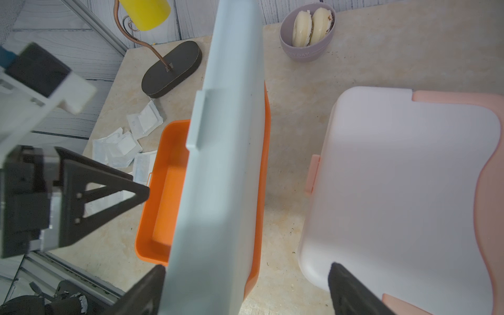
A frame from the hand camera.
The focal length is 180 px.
### you're the gripper. is the small grey bowl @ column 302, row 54 less than 300 mm from your fingertips?
no

### you're the gripper. is the white kit less than 200 mm from your fingertips?
yes

